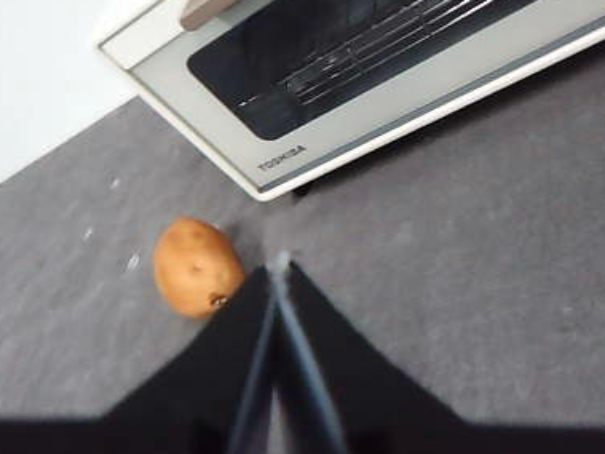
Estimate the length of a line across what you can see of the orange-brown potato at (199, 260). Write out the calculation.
Actual span: about 6.2 cm
Edges: (164, 296), (225, 235)
Span in the image = sqrt((225 - 164)^2 + (296 - 235)^2) = 86 px
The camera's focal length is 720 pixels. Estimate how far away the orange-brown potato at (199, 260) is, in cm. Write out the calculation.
Depth = focal length * actual span / span in the image = 720 * 6.2 / 86 = 51.9 cm
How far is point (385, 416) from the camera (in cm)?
7.9
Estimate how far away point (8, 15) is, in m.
0.931
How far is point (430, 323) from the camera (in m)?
0.400
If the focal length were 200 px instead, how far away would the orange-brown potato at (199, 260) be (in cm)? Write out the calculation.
Depth = focal length * actual span / span in the image = 200 * 6.2 / 86 = 14.4 cm
